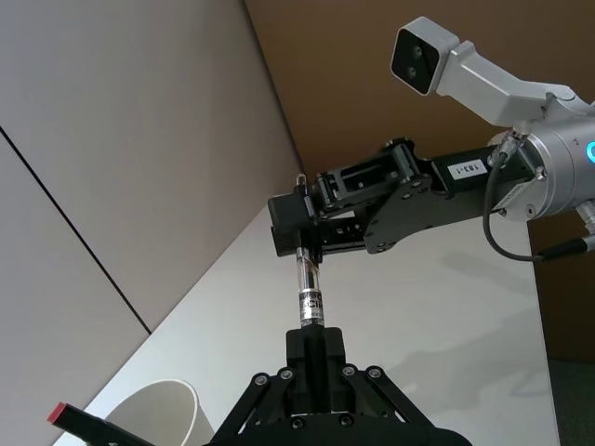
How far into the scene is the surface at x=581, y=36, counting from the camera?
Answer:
Its depth is about 53.5 centimetres.
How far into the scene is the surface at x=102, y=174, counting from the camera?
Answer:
Its depth is about 53.5 centimetres.
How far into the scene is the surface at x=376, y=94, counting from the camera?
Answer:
Its depth is about 71.5 centimetres.
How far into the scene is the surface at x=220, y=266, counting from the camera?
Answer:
Its depth is about 63.2 centimetres.
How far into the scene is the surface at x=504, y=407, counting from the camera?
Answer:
Its depth is about 32.3 centimetres.
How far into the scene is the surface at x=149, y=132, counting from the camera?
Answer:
Its depth is about 60.4 centimetres.
